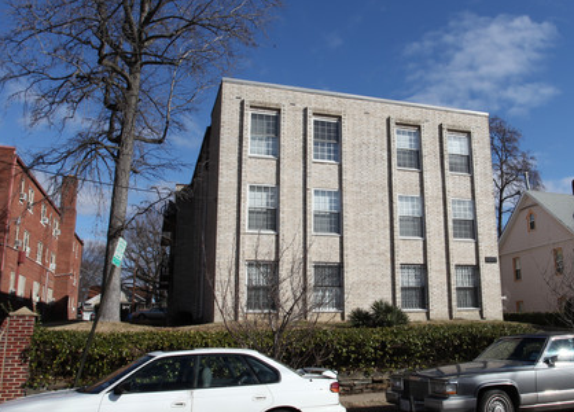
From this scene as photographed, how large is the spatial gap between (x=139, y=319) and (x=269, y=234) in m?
23.4

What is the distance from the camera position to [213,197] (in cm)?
2237

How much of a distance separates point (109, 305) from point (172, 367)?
12.6 m

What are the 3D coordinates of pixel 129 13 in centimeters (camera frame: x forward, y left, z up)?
(2093, 580, 720)

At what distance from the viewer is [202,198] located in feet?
87.6

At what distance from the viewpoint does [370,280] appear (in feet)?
69.9

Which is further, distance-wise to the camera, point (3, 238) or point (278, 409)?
point (3, 238)

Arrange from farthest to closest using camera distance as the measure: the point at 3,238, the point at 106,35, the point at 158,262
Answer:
the point at 158,262
the point at 3,238
the point at 106,35

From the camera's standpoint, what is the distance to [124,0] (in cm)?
2084

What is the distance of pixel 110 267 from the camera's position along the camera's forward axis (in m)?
17.7

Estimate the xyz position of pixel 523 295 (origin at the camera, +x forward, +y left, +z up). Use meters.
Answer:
(33.26, -15.54, -5.90)

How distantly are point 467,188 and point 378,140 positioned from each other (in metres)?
4.69

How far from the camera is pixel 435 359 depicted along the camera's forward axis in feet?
42.4

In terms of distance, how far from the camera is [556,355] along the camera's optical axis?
8307mm

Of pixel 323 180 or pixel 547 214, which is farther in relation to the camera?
pixel 547 214

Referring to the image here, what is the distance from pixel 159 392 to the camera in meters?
6.62

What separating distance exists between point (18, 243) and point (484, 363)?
1200 inches

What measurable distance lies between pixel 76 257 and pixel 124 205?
4060 centimetres

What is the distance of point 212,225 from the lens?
22.1 meters

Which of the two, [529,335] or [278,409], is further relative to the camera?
[529,335]

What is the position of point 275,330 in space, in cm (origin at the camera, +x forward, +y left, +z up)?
(1049, 21, -246)

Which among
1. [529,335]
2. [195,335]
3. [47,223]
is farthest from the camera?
[47,223]

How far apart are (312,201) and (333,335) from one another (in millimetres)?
10030
